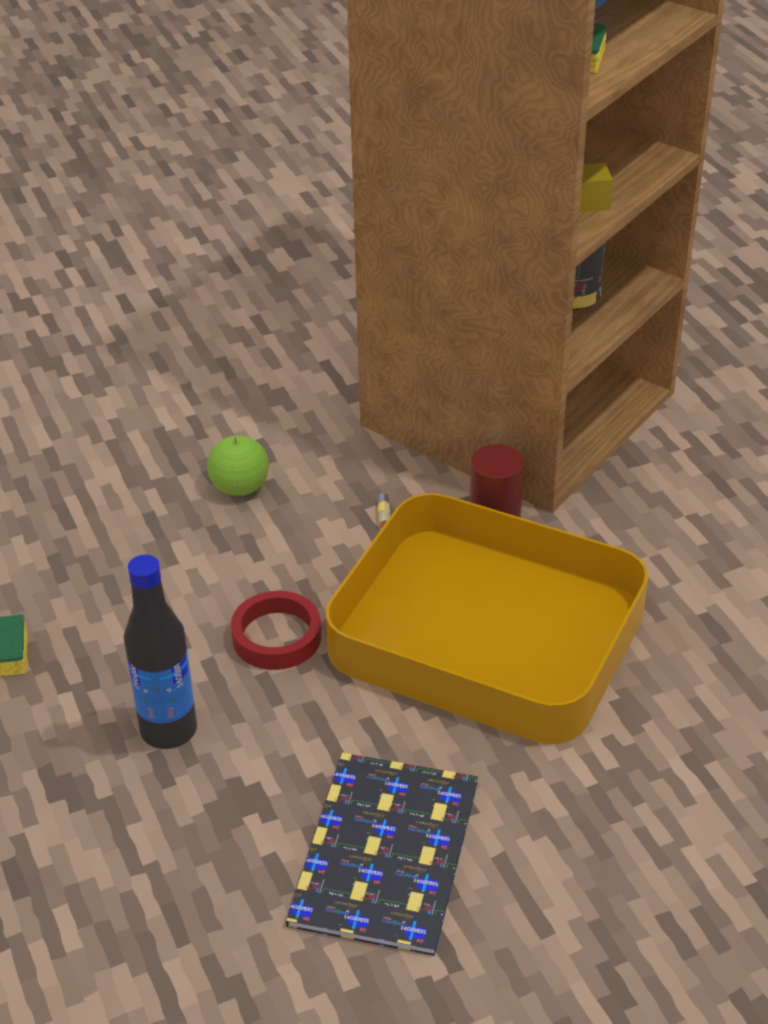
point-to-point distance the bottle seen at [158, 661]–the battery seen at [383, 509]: 0.43m
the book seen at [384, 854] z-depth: 1.56m
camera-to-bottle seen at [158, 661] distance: 1.59m
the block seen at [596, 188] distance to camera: 1.77m
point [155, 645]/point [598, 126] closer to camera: Point [155, 645]
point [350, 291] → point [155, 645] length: 0.86m
